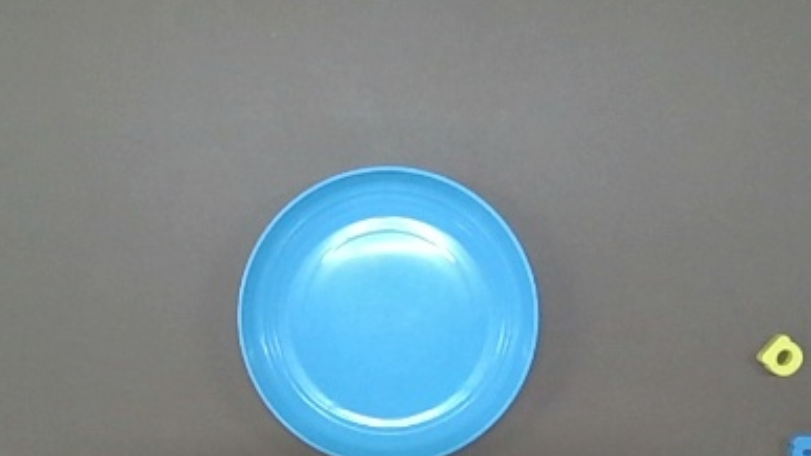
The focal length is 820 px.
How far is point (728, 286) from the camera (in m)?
0.559
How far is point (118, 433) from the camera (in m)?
0.569
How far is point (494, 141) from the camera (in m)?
0.550
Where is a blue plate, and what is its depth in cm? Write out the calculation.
Location: (389, 291)
Edge pixels: (238, 316), (536, 316)
Span in pixels = 536 - 238 = 298 px
Real span ~ 19.7 cm
Distance from the camera = focal length * real span / span in pixels = 820 * 19.7 / 298 = 54.2 cm
